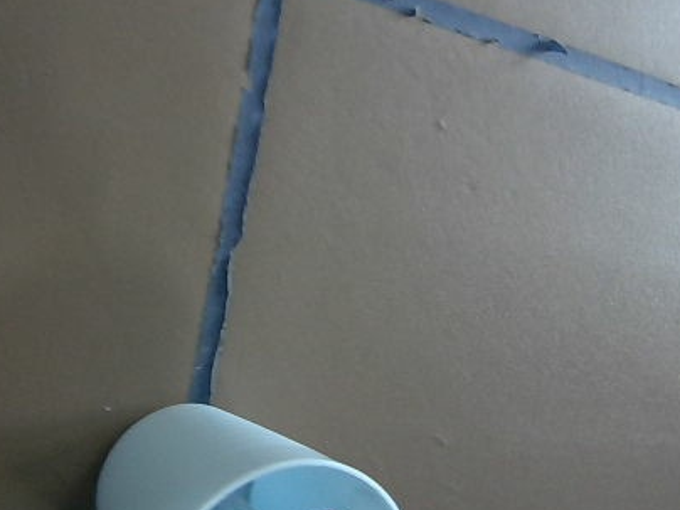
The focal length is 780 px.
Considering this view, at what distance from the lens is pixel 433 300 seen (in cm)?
31.1

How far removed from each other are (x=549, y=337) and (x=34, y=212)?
21.8cm

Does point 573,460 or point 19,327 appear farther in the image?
point 573,460

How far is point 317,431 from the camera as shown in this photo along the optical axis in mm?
291

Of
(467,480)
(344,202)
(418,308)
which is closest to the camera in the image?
(344,202)

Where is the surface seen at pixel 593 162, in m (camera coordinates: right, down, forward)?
(0.109, -0.040, 0.346)

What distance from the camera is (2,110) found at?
0.733 feet

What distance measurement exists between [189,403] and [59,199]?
0.081m

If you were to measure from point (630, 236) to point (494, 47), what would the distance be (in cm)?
11.2

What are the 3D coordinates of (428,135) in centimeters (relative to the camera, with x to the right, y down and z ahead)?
(3.4, -4.6, 30.1)

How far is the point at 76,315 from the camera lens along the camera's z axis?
0.793 ft

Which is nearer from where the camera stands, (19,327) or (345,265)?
(19,327)

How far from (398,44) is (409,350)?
117 mm

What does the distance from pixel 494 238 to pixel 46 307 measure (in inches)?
6.95

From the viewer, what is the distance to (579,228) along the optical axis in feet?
1.135

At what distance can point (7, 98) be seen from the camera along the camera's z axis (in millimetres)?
224

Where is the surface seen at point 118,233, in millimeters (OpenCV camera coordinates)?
(-71, -7, 245)

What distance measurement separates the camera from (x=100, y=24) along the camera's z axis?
23.5 centimetres

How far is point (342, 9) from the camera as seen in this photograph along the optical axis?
27.6 cm

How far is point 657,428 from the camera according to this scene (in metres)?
0.384

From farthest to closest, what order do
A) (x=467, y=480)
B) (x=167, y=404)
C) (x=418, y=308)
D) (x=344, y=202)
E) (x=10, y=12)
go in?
(x=467, y=480) → (x=418, y=308) → (x=344, y=202) → (x=167, y=404) → (x=10, y=12)

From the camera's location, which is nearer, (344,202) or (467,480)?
(344,202)

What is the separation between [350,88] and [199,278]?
0.289 ft
